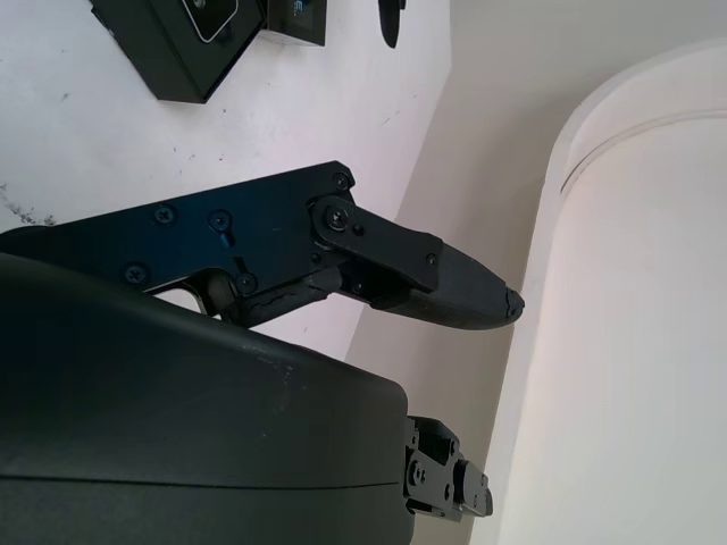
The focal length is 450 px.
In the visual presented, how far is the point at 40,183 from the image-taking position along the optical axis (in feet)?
0.73

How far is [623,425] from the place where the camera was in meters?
0.80

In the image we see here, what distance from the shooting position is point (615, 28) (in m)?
1.24

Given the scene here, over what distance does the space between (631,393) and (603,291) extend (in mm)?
214

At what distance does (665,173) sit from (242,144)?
103.7 cm

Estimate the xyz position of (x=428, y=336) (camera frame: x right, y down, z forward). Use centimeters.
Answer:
(12.6, 14.2, 102.0)

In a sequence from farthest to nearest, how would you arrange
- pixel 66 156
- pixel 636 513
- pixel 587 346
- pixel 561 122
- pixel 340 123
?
pixel 561 122 → pixel 587 346 → pixel 636 513 → pixel 340 123 → pixel 66 156

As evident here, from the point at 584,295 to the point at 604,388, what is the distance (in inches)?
7.70

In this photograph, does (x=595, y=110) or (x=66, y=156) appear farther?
(x=595, y=110)

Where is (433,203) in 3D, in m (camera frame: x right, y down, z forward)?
(0.158, -0.185, 1.176)

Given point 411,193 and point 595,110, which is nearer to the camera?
point 595,110

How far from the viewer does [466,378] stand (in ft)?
3.15

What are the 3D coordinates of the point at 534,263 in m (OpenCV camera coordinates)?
(0.293, -0.019, 0.812)

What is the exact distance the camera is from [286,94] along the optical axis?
0.41 m

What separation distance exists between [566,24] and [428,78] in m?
0.78

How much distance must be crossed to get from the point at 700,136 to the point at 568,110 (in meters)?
0.31

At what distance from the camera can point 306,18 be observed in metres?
0.35

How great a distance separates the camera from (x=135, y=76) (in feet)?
0.84

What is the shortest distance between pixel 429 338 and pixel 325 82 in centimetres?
67.6

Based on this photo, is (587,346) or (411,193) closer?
(587,346)

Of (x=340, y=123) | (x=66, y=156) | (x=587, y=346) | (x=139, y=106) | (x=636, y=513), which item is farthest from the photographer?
(x=587, y=346)

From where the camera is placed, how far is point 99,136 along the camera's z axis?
0.804ft

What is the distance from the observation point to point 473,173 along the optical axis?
46.61 inches
